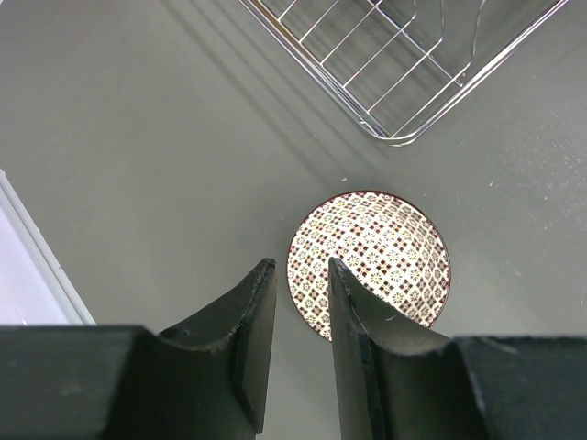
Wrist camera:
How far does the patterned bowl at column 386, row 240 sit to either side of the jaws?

Right: 5.9 cm

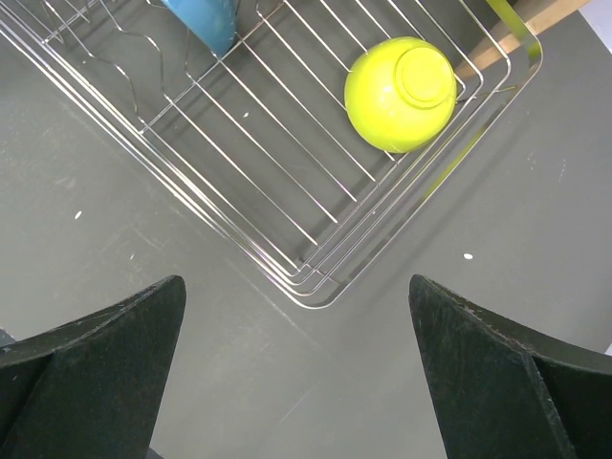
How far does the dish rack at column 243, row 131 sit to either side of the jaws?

Left: 5.9 cm

